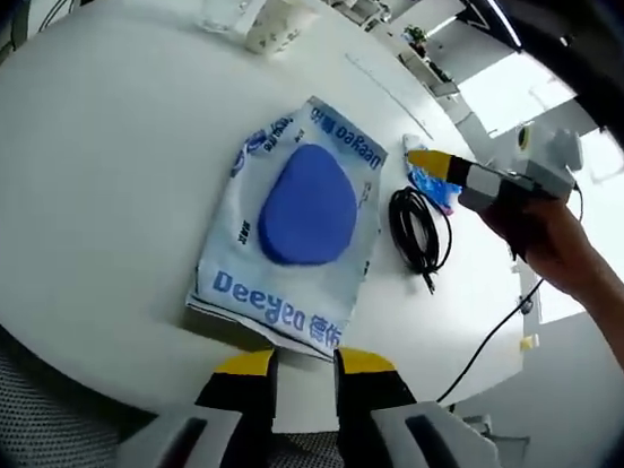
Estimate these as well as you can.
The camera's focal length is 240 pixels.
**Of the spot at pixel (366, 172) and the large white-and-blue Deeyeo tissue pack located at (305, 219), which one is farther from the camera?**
The spot at pixel (366, 172).

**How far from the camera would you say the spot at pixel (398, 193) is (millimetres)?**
About 269 mm.

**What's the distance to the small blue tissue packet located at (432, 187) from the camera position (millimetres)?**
About 351 mm.

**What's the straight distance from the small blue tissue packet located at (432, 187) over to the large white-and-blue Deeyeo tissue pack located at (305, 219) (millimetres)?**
About 283 mm.

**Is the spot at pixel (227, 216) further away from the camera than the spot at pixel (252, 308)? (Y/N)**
Y.

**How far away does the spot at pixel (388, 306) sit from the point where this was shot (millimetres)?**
About 204 mm.

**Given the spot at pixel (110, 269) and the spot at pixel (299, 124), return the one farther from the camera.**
The spot at pixel (299, 124).

